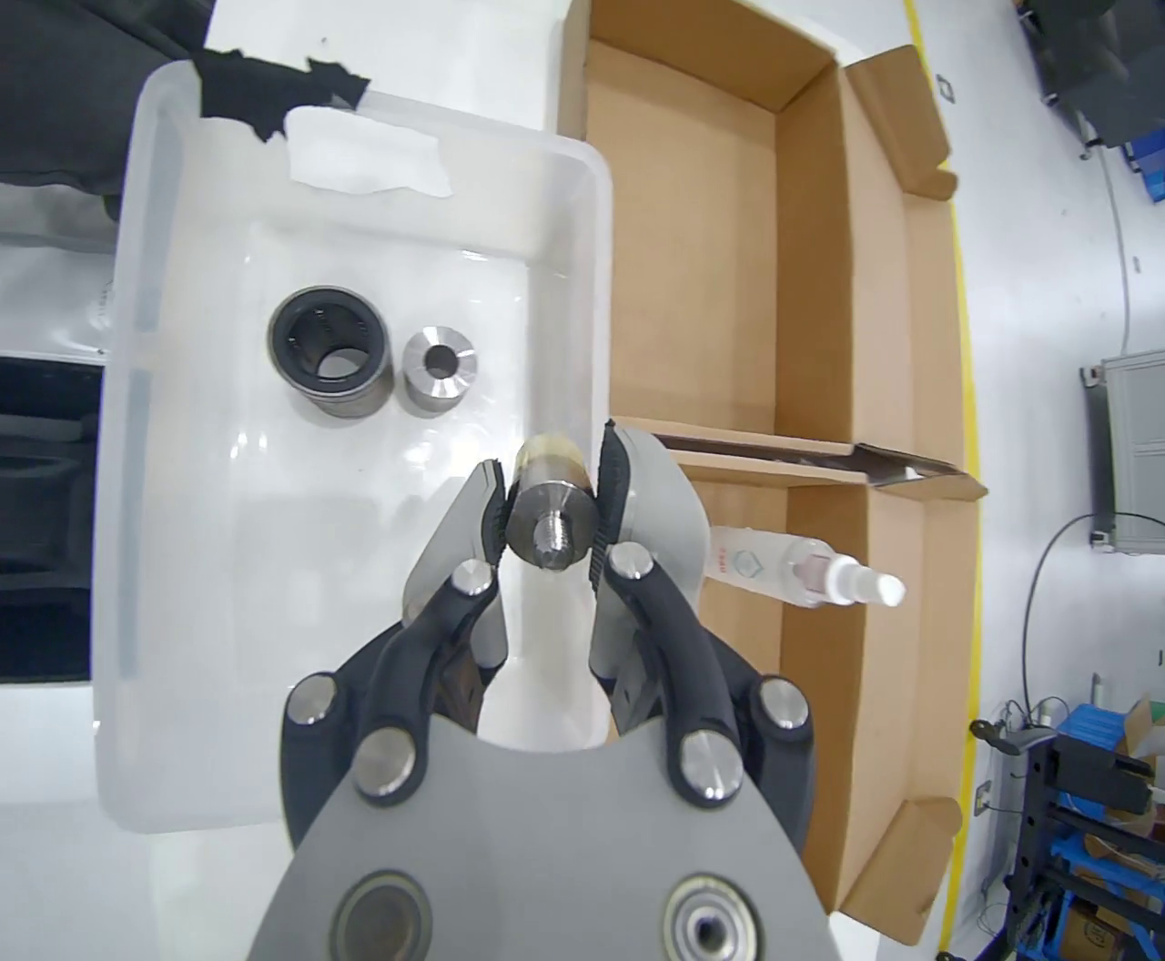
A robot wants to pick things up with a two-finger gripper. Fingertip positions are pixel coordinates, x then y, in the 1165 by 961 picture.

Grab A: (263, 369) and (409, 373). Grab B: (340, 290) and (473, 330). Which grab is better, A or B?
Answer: A

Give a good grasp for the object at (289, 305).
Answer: [[259, 392], [405, 313]]

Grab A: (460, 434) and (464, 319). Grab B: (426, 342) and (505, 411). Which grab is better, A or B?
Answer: A

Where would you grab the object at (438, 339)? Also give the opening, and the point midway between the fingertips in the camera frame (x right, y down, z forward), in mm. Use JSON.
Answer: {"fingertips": [[425, 311], [456, 432]], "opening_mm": 73, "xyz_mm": [-77, -54, 258]}

